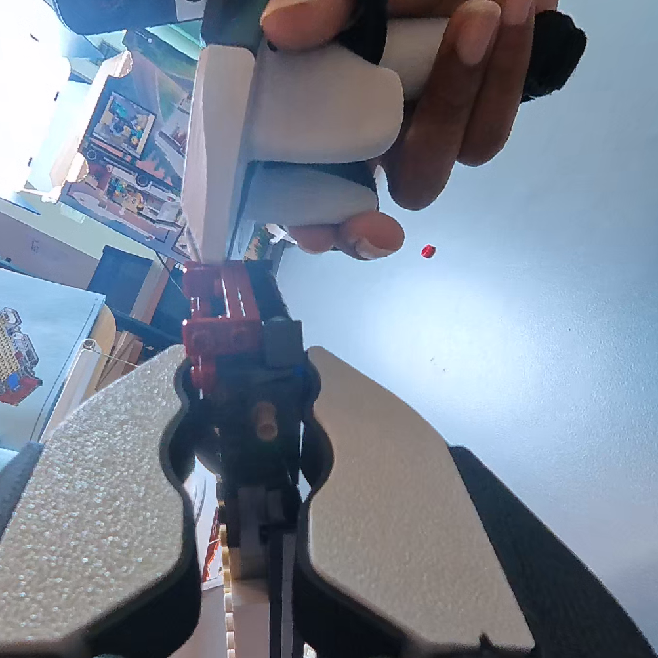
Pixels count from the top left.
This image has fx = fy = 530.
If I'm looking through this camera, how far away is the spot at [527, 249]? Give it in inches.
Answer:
Around 10.8 in.
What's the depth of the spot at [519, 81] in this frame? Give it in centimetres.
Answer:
Around 19.2 cm.
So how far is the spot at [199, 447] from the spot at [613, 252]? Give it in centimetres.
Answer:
Around 18.8 cm.
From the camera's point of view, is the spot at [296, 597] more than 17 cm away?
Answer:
No.
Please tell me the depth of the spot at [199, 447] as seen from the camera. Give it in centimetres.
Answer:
Around 11.2 cm.
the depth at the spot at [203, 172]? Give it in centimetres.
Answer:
Around 14.0 cm.
